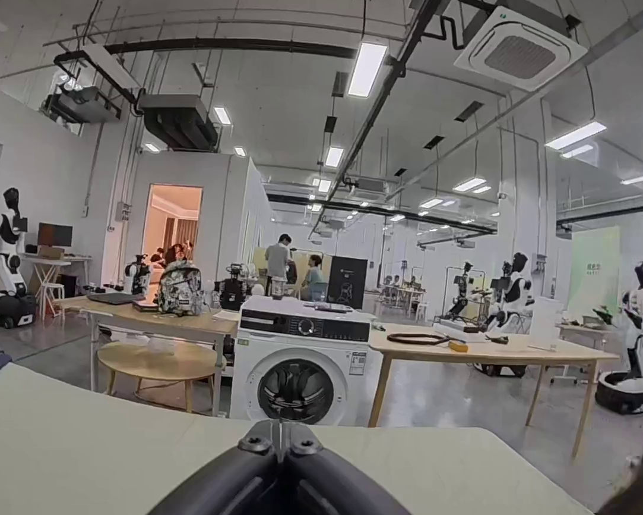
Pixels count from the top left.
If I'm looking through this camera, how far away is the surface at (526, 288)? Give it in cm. 375.3 cm
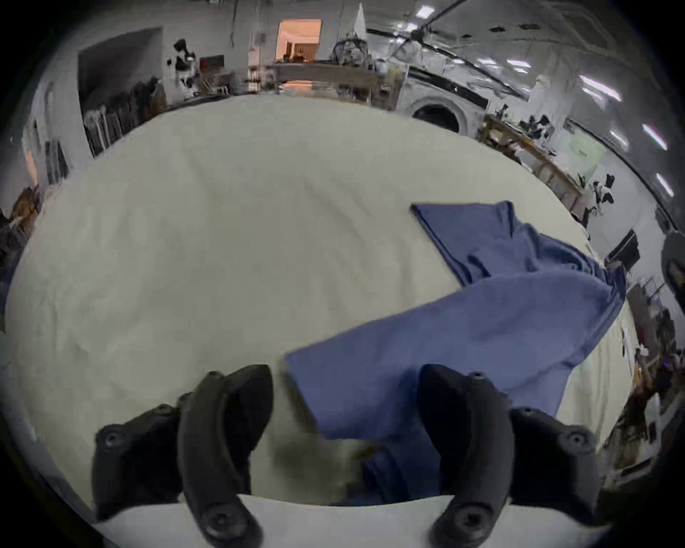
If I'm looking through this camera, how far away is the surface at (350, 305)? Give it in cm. 12.0 cm
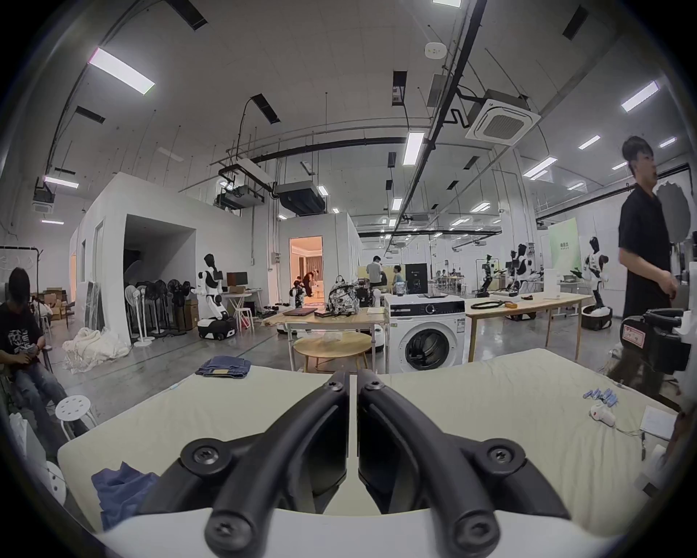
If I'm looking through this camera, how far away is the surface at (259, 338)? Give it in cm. 341.4 cm
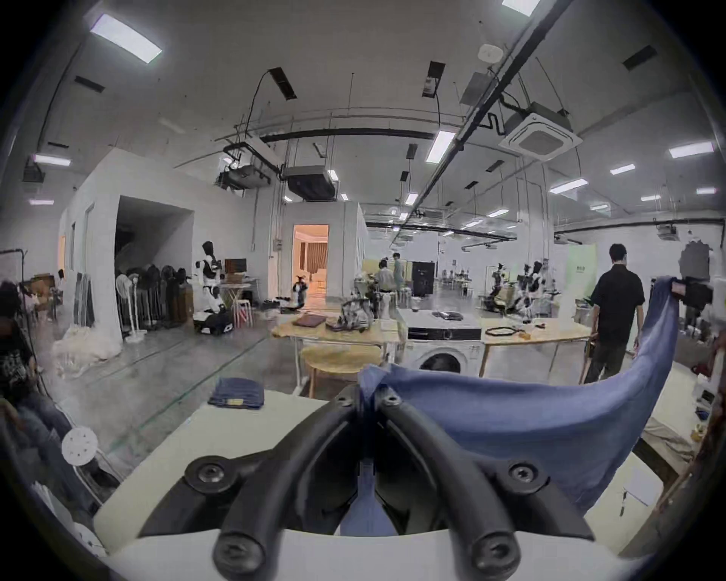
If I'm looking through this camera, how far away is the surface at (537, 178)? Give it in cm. 467.9 cm
